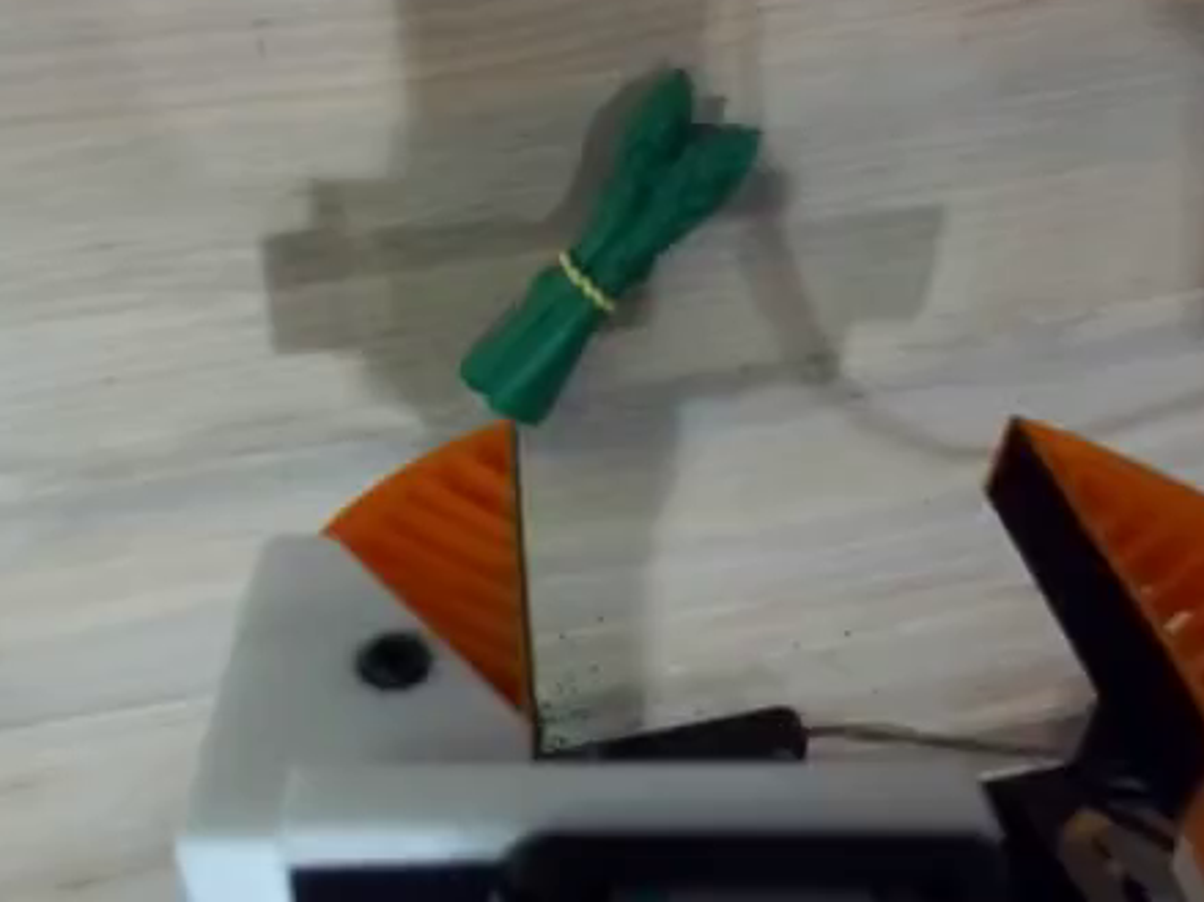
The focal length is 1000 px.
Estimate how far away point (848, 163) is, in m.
0.270
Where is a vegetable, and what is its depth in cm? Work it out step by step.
Pixel: (610, 250)
Endpoints: (483, 396), (704, 123)
Apparent span = sqrt((704 - 483)**2 + (396 - 123)**2) = 351 px
Physical span ~ 8.7 cm
Depth = focal length * physical span / apparent span = 1000 * 8.7 / 351 = 24.8 cm
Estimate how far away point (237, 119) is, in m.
0.239
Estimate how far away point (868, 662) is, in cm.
37.0
